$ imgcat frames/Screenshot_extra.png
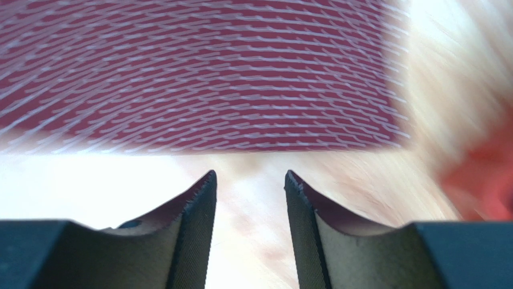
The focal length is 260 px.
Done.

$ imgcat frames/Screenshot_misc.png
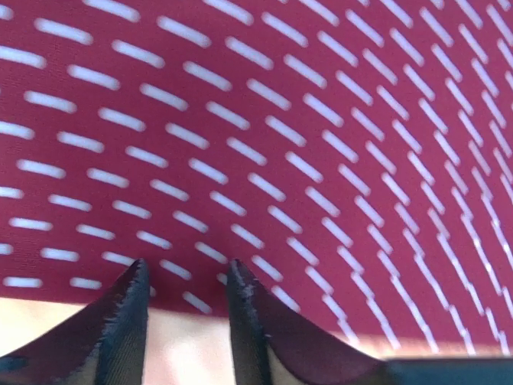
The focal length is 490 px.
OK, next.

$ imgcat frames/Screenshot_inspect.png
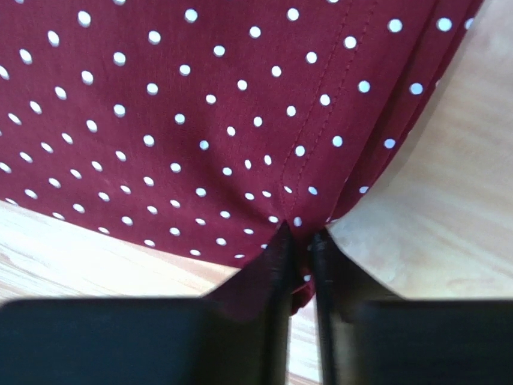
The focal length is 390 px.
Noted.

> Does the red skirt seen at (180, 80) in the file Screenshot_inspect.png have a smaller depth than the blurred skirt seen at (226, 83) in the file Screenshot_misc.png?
yes
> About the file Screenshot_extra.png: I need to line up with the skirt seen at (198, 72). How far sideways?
left by 4.9 cm
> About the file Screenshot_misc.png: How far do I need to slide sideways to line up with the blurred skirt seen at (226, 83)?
right by 1.1 cm
